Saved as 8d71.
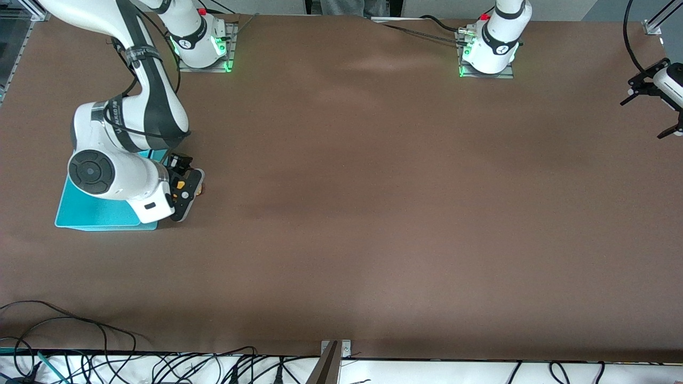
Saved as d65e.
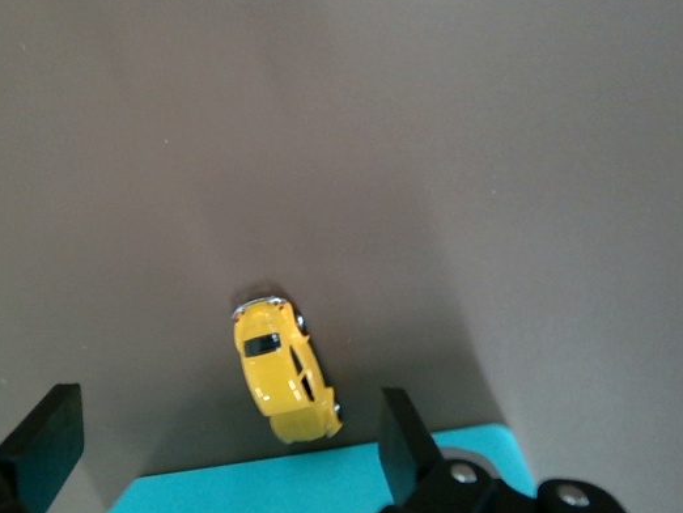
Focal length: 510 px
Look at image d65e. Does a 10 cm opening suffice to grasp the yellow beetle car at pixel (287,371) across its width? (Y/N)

Y

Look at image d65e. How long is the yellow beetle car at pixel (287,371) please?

The length of the yellow beetle car at pixel (287,371) is about 10.5 cm.

